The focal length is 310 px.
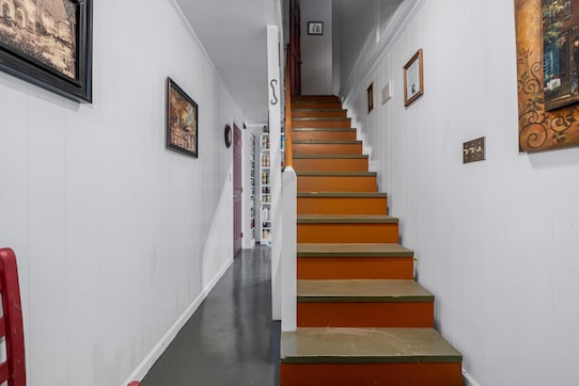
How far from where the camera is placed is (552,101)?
108 cm

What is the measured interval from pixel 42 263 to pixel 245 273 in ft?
10.3

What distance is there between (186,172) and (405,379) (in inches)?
82.2

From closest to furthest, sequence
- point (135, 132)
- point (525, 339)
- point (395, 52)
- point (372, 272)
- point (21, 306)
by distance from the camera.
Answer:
point (21, 306) → point (525, 339) → point (135, 132) → point (372, 272) → point (395, 52)

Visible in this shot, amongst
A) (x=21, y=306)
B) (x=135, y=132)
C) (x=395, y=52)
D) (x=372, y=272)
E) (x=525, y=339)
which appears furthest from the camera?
(x=395, y=52)

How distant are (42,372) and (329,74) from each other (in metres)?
5.52

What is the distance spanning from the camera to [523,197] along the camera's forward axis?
124cm

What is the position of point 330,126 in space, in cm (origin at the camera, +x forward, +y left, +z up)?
(417, -55, 88)

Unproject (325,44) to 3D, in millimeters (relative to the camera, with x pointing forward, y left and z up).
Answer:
(5559, -635, 2633)

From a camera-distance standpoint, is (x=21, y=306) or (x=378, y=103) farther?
(x=378, y=103)

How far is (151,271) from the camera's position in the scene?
6.34ft

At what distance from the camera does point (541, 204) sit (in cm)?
116

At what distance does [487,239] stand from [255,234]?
522 cm

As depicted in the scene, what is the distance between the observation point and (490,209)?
1.44 meters

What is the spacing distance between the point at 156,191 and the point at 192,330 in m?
1.14

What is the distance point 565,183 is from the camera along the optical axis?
3.49ft

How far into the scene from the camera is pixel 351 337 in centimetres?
180

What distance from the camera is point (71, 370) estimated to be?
1.21m

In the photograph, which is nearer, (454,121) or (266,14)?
(454,121)

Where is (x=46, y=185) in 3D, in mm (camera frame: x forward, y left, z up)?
(1096, 836, 28)

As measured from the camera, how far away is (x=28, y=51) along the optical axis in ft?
3.25

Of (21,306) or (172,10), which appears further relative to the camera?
(172,10)

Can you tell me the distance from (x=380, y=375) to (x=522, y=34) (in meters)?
1.66
